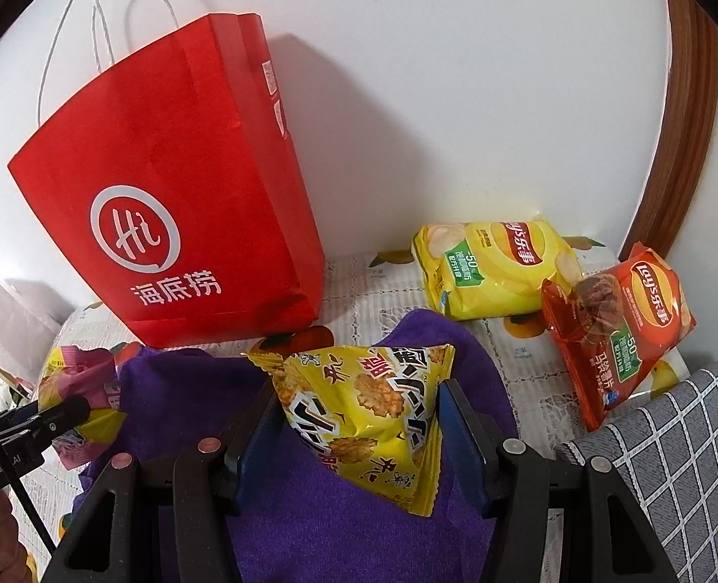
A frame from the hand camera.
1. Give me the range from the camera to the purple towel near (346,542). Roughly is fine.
16 cm
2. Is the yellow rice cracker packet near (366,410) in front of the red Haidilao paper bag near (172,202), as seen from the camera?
Yes
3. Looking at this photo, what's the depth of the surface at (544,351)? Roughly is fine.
24 cm
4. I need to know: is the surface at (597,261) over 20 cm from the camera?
Yes
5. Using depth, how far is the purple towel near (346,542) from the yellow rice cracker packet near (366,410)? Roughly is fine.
15 cm
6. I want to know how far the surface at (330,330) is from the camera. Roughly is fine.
30 cm
